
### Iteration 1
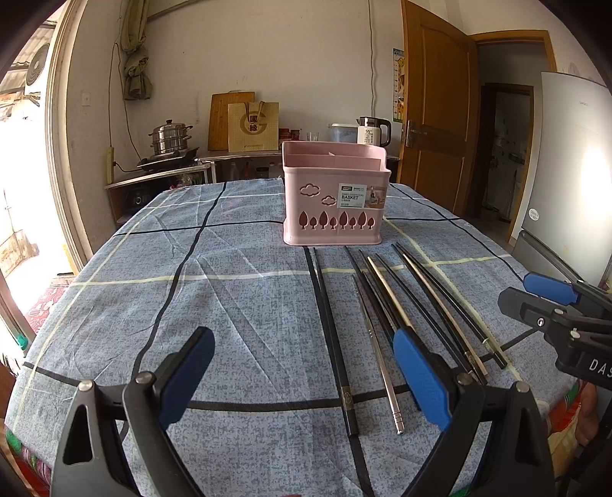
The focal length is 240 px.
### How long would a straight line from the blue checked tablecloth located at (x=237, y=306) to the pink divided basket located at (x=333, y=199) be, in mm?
Approx. 181 mm


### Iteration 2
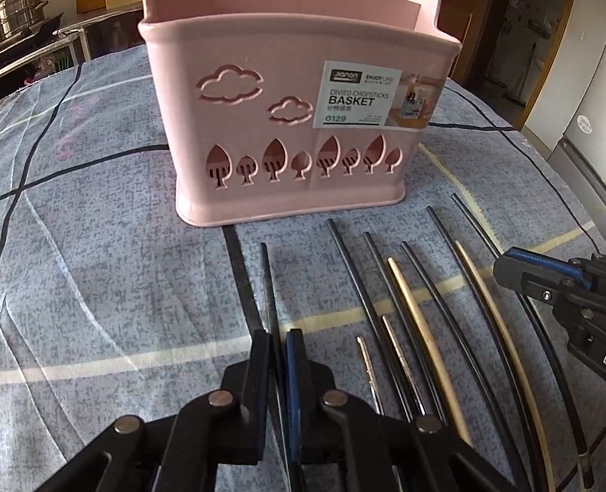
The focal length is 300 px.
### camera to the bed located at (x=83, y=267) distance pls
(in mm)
Approx. 130 mm

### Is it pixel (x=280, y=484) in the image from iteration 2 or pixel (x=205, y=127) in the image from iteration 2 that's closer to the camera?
Pixel (x=280, y=484) in the image from iteration 2

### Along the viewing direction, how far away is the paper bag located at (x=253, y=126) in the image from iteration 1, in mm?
Approx. 1216 mm

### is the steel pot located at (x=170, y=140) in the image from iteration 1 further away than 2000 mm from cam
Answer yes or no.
No

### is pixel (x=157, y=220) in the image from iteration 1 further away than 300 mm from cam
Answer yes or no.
Yes

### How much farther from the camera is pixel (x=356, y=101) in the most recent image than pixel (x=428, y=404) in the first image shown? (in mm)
60 mm

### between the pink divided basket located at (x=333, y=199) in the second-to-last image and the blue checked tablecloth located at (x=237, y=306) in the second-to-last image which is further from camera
The pink divided basket

